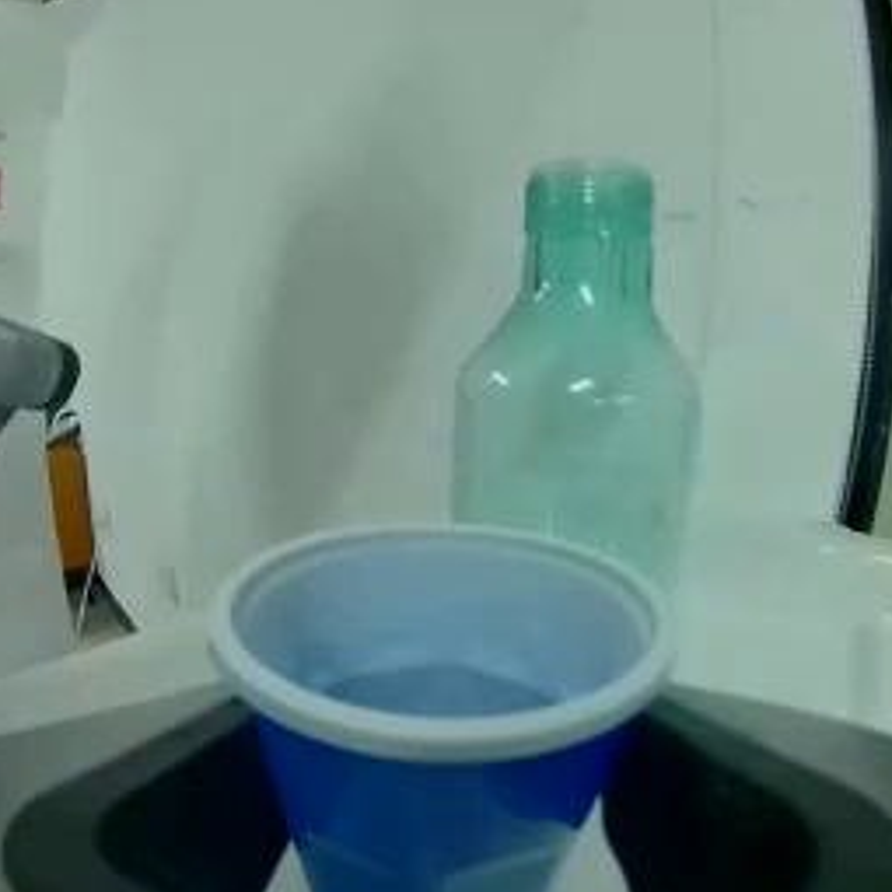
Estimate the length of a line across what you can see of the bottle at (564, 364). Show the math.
Real span ≈ 11.2 cm
Edges: (472, 350), (696, 386)
Span in the image = √((696 − 472)² + (386 − 350)²) = 227 px
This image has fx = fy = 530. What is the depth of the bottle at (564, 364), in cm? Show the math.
Depth = focal length × real span ÷ span in the image = 530 × 11.2 ÷ 227 = 26.1 cm
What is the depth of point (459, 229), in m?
0.45
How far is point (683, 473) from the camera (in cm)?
23.6
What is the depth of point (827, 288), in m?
0.27
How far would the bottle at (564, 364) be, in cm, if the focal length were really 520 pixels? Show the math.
Depth = focal length × real span ÷ span in the image = 520 × 11.2 ÷ 227 = 25.7 cm
